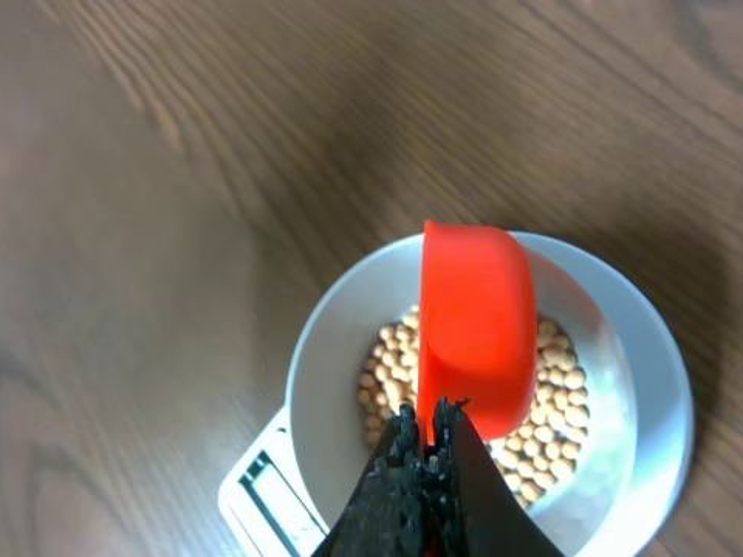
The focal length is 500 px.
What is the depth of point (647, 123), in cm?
25.0
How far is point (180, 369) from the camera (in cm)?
31.1
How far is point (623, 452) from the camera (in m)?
0.151
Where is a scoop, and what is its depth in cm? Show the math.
Position in the image: (477, 293)
Edges: (419, 329), (534, 332)
Apparent size = sqrt((534 - 419)^2 + (332 - 329)^2) = 115 px
True size: about 3.0 cm
Distance = focal length * true size / apparent size = 500 * 3.0 / 115 = 13.0 cm
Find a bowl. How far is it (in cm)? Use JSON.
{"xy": [367, 299], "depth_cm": 20.1}
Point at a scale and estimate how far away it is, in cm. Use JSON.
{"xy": [274, 520], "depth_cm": 25.0}
